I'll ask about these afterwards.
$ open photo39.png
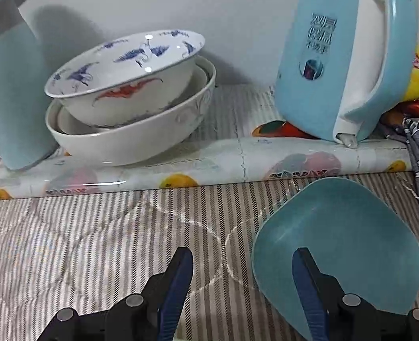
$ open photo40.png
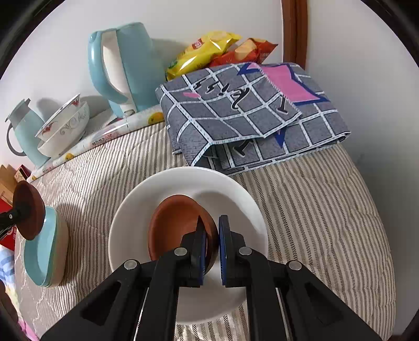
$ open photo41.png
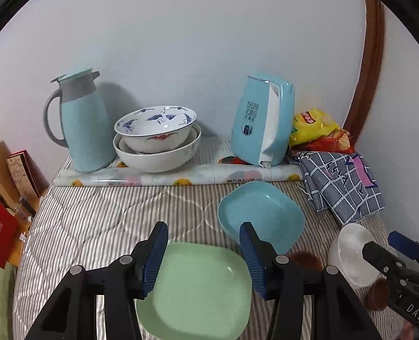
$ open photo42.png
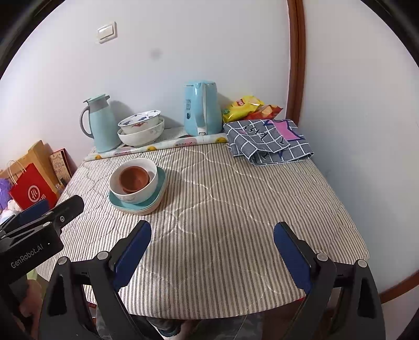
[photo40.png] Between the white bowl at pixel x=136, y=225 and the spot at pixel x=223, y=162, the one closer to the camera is the white bowl at pixel x=136, y=225.
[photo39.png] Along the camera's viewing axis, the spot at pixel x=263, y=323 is 157 millimetres out.
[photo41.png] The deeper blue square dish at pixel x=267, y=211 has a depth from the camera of 308 millimetres.
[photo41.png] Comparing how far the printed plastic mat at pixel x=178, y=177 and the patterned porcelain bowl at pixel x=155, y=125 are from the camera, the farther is the patterned porcelain bowl.
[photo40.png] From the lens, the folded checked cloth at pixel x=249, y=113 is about 202 millimetres away.
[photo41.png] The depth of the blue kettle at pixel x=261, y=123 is 339 millimetres.
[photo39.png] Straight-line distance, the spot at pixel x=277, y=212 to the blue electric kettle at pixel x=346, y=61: 157 millimetres.
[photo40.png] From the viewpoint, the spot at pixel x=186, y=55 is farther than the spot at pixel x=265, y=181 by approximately 88 millimetres.
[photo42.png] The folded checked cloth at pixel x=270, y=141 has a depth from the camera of 485 millimetres.
